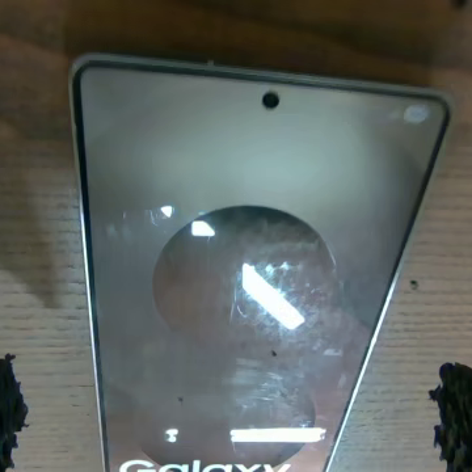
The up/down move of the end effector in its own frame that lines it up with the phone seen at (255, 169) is 4 cm up.
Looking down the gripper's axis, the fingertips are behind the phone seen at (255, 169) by 2 cm.
